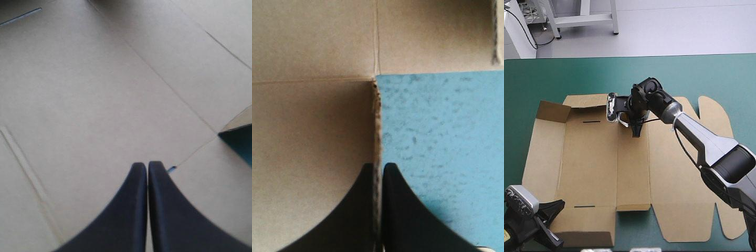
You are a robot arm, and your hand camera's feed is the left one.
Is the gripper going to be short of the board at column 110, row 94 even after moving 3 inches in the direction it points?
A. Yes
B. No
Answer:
A
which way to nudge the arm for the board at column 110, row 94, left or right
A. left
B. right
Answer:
A
